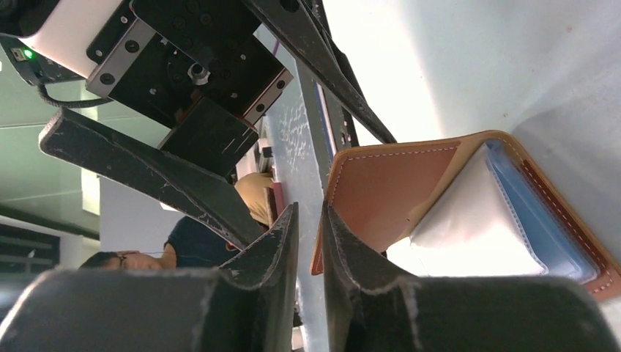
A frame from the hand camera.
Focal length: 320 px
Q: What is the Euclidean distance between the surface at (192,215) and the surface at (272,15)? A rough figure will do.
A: 0.10 m
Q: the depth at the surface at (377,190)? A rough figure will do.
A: 0.16 m
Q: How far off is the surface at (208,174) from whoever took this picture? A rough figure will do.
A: 0.20 m
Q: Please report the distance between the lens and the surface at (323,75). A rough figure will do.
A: 0.14 m
